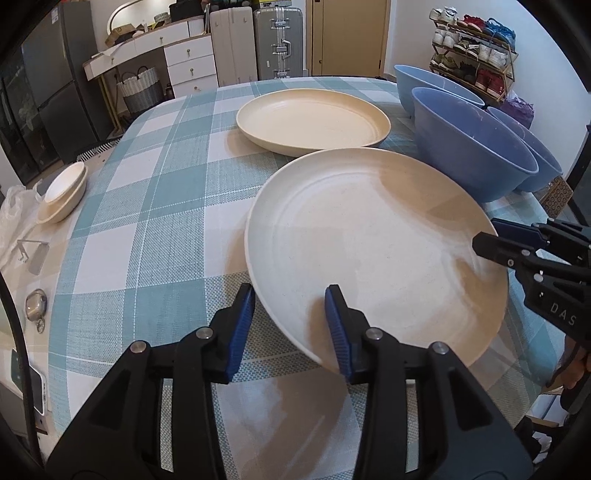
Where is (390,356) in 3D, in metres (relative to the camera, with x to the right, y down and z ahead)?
(0.035, 0.043, 0.063)

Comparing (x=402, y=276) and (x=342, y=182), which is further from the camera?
(x=342, y=182)

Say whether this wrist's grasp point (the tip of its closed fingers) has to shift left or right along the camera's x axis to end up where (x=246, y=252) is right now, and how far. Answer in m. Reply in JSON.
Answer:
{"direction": "left", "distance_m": 0.028}

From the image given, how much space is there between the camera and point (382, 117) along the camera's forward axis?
12.63 inches

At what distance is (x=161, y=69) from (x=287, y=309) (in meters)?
2.58

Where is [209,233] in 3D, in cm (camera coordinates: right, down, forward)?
(-8.1, 0.4, 21.8)

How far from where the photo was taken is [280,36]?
4.815 feet

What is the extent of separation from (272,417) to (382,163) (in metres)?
0.27

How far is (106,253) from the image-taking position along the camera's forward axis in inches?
7.94

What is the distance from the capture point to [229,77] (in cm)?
171.1

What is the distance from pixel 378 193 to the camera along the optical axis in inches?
8.85

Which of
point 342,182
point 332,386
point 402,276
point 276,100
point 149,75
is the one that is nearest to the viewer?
point 332,386

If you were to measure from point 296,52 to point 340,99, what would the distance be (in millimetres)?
1893

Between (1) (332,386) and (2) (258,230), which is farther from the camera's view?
(2) (258,230)

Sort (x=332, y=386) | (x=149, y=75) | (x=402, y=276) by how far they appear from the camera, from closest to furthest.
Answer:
1. (x=332, y=386)
2. (x=402, y=276)
3. (x=149, y=75)

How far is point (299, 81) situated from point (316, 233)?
545mm

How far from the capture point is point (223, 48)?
57.27 inches

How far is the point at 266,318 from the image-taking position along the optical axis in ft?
0.54

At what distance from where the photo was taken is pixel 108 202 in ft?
0.84

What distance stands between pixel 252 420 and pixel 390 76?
369.8 cm

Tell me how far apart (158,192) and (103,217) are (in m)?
0.10

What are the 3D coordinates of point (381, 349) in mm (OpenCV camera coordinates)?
(32, 42, 67)

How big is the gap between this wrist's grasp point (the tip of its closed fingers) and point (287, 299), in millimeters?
22

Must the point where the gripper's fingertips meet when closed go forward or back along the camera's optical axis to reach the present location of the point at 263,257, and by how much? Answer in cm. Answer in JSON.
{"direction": "forward", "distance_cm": 3.4}

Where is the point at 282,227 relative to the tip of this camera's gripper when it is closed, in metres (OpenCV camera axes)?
(-0.005, -0.037, 0.060)

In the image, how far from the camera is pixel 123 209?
0.24m

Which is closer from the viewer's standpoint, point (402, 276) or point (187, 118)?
point (402, 276)
